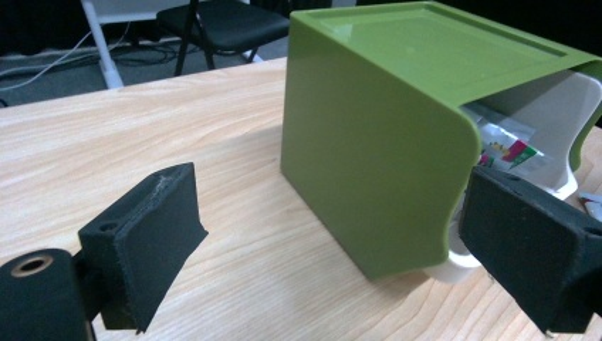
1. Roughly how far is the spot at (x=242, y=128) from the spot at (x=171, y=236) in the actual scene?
about 23.8 centimetres
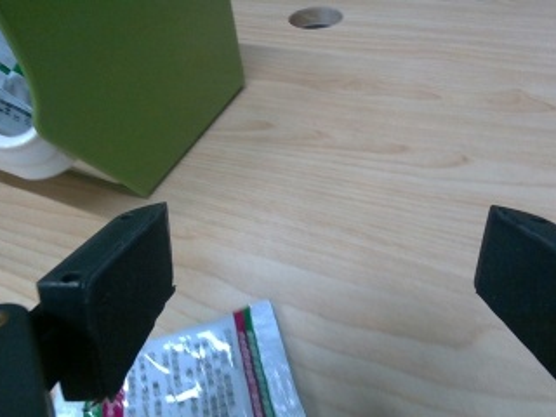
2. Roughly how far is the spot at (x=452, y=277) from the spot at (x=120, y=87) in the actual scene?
about 16.8 centimetres
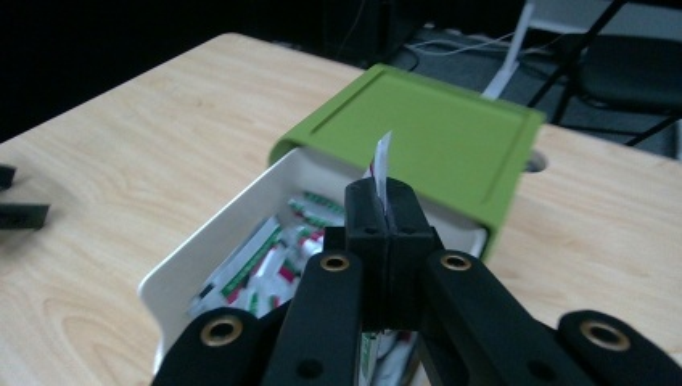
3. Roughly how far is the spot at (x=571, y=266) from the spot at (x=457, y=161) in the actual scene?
about 18.3 centimetres
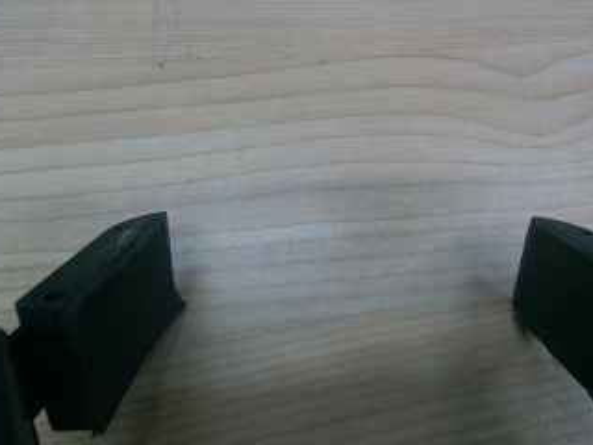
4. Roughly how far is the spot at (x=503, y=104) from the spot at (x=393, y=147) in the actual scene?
about 4.0 centimetres
